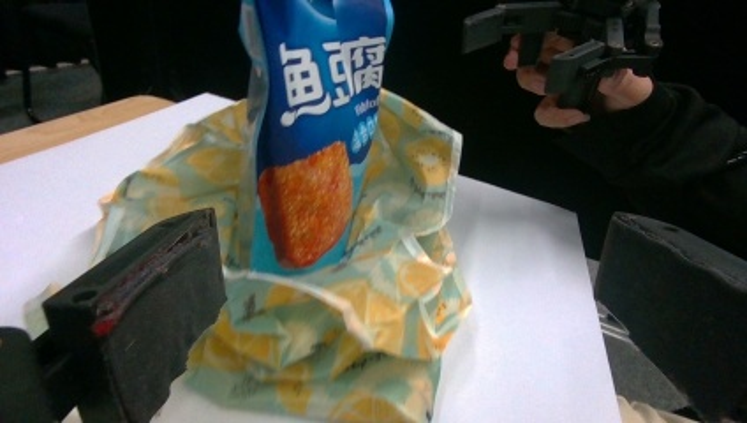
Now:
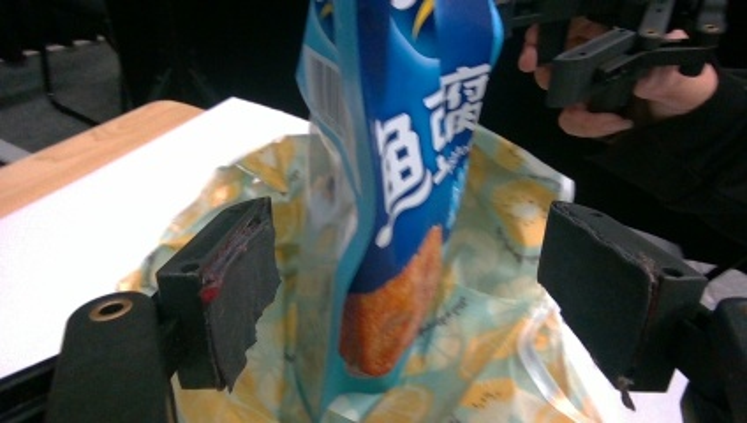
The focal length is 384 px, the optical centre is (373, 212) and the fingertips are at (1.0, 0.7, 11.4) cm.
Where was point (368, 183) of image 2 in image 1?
[271, 77]
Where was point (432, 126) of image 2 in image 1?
[330, 64]
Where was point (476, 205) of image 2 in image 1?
[397, 164]
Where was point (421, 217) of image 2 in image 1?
[323, 125]
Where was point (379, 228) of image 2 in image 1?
[282, 111]
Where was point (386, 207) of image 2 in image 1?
[289, 103]
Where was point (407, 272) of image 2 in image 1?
[314, 162]
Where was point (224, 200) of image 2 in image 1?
[190, 147]
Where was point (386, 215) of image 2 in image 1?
[289, 108]
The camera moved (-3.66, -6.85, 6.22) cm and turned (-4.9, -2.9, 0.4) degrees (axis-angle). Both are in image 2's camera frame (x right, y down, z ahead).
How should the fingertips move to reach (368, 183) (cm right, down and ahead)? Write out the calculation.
In image 1: (271, 77)
Lens distortion: small
Without the rotation = (271, 77) rotated by (4.9, 2.9, -0.4) degrees = (287, 41)
Parallax in y = 41 - 183 = -142 px
Pixels from centre = 41 - 212 = -171 px
Depth = (focal length * move down - pixels from centre * move ahead) / parallax = (384 * (-6.85) - (-171) * 6.22) / (-142) = (-2630.4 - (-1063.62)) / (-142) = -1566.78 / (-142) = 11.0 cm
Right of the camera = (x - centre x) * depth / focal length = (368 - 373) * 11.0 / 384 = -0.1 cm
Down from the camera = (y - centre y) * depth / focal length = (183 - 212) * 11.0 / 384 = -0.8 cm
From the fingertips = (right, down, depth) - fingertips = (-0.1, -0.8, 11.0) - (1.0, 0.7, 11.4) = (-1.1, -1.5, -0.4) cm
If I closed now, would that point be between the fingertips? maybe
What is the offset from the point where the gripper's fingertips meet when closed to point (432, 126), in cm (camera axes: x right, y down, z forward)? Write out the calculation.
In image 1: (330, 64)
Lens distortion: small
Without the rotation = (330, 64) rotated by (4.9, 2.9, -0.4) degrees = (347, 26)
Parallax in y = 26 - 126 = -100 px
Pixels from centre = 26 - 212 = -186 px
Depth = (focal length * move down - pixels from centre * move ahead) / parallax = (384 * (-6.85) - (-186) * 6.22) / (-100) = (-2630.4 - (-1156.92)) / (-100) = -1473.48 / (-100) = 14.7 cm
Right of the camera = (x - centre x) * depth / focal length = (432 - 373) * 14.7 / 384 = 2.3 cm
Down from the camera = (y - centre y) * depth / focal length = (126 - 212) * 14.7 / 384 = -3.3 cm
From the fingertips = (right, down, depth) - fingertips = (2.3, -3.3, 14.7) - (1.0, 0.7, 11.4) = (1.3, -4.0, 3.3) cm
If I closed now, would that point be between the fingertips? no
